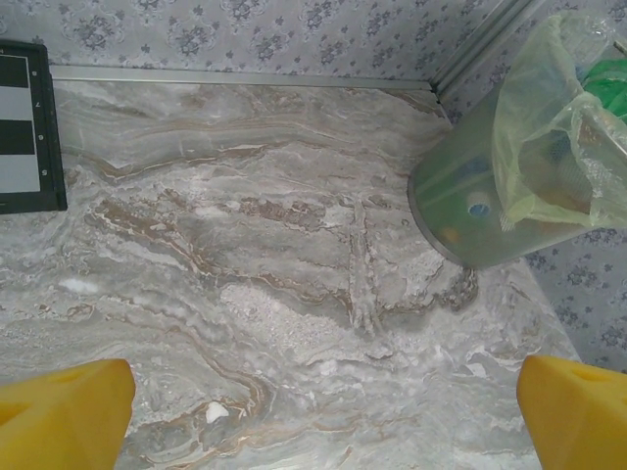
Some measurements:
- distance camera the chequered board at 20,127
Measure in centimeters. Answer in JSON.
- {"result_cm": 36.4}
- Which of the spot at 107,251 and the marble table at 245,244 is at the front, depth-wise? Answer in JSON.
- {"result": "spot at 107,251"}
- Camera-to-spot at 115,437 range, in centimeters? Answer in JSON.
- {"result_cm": 8.7}
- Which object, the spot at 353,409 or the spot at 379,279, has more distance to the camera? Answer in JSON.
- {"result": "spot at 379,279"}
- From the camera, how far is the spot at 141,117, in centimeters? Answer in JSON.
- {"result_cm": 47.2}
